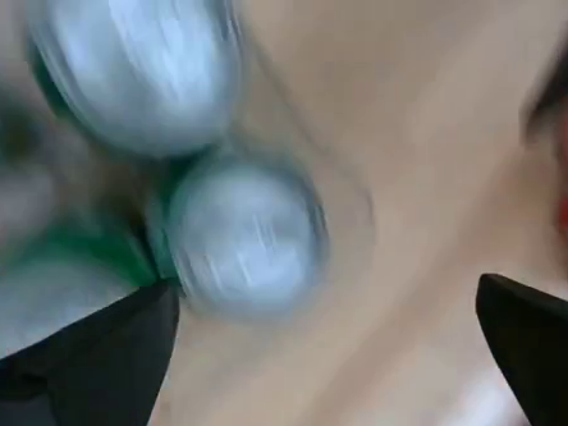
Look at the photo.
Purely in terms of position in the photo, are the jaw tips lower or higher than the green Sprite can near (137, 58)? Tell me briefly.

The jaw tips are lower in the photo.

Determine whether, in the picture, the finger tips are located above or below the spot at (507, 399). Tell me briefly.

In the picture, the finger tips are above the spot at (507, 399).

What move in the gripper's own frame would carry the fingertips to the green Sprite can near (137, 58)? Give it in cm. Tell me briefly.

It needs 5.4 cm to the left, 6.0 cm up and 3.2 cm forward.

